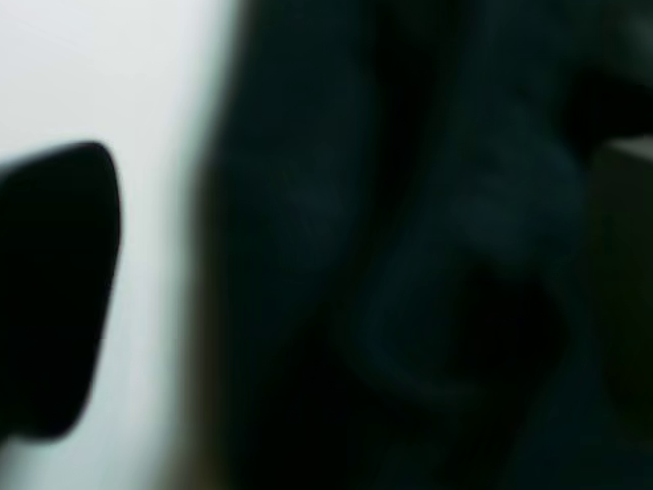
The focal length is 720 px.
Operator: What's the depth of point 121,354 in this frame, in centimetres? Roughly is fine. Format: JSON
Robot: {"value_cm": 15}
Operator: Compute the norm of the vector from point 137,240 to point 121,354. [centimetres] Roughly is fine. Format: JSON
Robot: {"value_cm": 2}
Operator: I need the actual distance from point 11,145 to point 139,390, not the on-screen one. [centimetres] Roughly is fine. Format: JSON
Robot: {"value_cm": 6}
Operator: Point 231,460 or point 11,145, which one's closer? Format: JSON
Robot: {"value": "point 11,145"}
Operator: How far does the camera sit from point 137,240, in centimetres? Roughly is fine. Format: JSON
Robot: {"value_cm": 15}
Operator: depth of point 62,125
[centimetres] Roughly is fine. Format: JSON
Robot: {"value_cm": 14}
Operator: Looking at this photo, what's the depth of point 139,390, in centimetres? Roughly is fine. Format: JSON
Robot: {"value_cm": 15}
